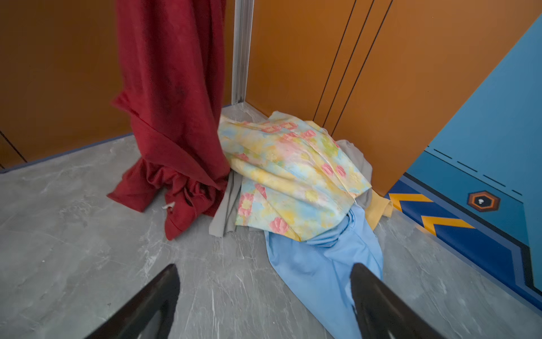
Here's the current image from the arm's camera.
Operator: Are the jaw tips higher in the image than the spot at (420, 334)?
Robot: Yes.
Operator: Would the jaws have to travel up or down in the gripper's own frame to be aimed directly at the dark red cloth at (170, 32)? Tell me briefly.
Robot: It's up.
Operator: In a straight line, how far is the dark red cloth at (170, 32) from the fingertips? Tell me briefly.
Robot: 205 mm, roughly.
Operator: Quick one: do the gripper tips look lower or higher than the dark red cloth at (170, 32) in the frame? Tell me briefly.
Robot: The gripper tips are lower in the frame.
